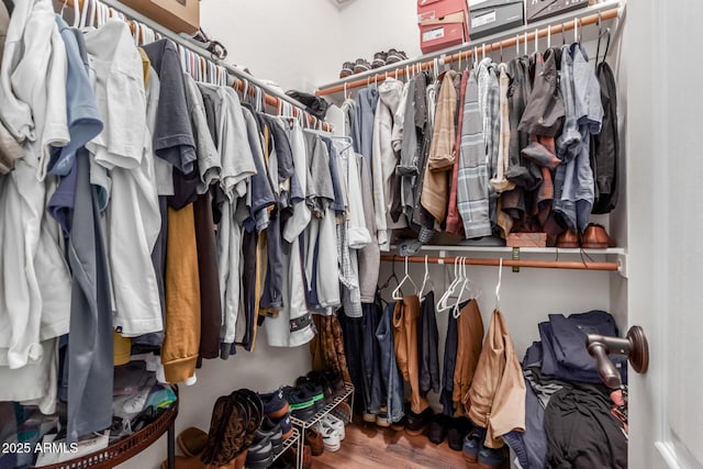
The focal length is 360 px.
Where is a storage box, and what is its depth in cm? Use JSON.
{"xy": [526, 239], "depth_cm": 179.0}
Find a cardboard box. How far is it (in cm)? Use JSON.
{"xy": [441, 36], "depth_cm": 202.7}
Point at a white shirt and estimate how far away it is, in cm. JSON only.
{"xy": [126, 178], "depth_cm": 100.7}
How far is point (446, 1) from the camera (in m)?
2.023
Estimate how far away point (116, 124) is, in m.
0.957
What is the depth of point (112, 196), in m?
0.995
